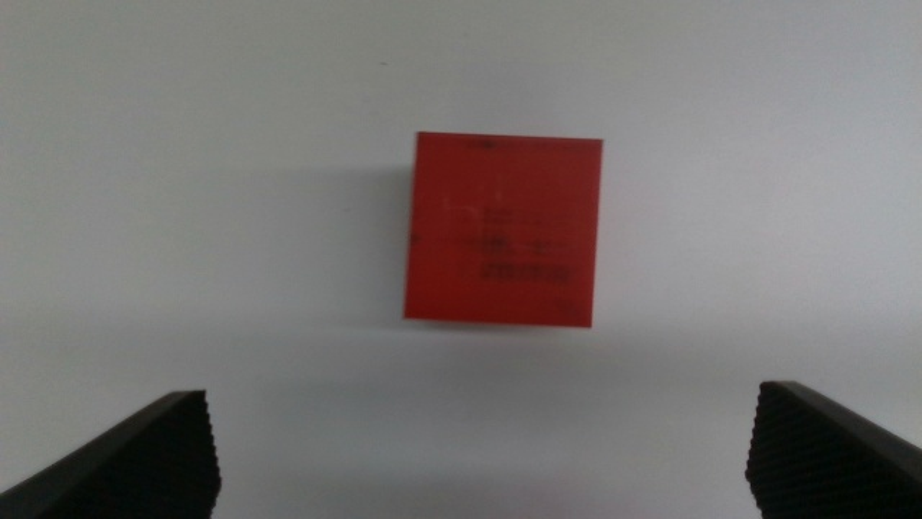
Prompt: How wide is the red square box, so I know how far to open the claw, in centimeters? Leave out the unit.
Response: 4.8

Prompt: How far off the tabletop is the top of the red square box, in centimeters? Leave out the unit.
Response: 5.5

